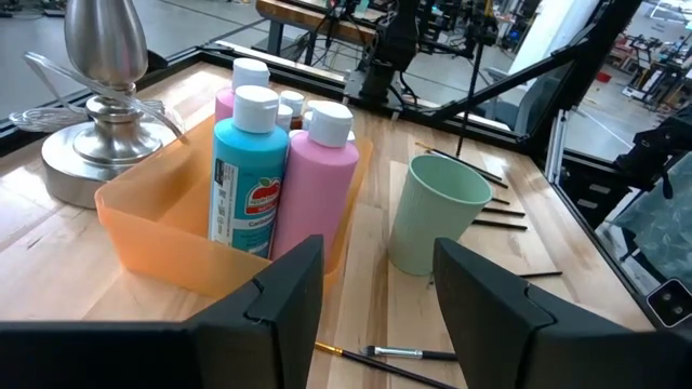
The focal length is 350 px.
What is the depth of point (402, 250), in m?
0.36
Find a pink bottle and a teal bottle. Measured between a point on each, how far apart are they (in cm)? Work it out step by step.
Pink bottle: pixel (321, 174), depth ≈ 23.1 cm
Teal bottle: pixel (249, 178), depth ≈ 22.9 cm
Difference in the image plane ≈ 4.7 cm
Depth difference = 23.1 - 22.9 = 0.2 cm
Distance = √(difference in the image plane² + depth difference²) = √(4.7² + 0.2²) = 4.7 cm
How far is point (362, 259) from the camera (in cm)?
36.5
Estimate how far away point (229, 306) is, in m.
0.07
